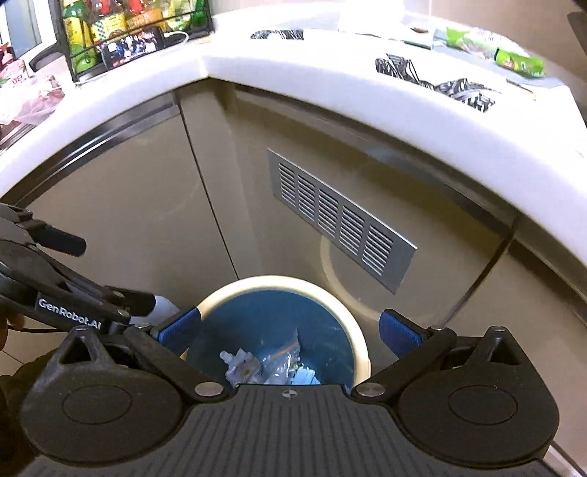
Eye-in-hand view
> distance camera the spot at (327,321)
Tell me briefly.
I'd say 44.2cm.
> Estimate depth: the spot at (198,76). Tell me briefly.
It's roughly 30.9cm from the lens.
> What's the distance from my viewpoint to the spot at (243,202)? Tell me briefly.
That's 53.0cm.
